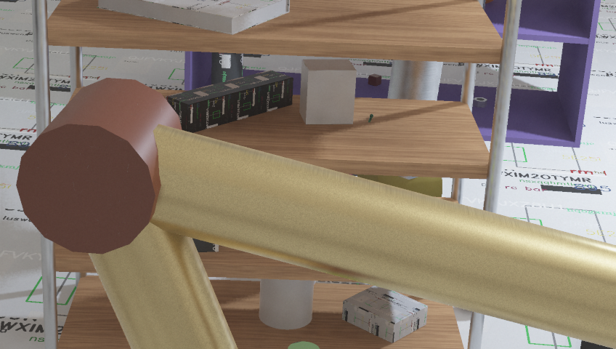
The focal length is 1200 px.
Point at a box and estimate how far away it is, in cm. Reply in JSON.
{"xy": [232, 100], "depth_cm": 147.9}
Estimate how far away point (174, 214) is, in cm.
85.1
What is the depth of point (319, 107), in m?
1.487
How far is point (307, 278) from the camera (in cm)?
144.5
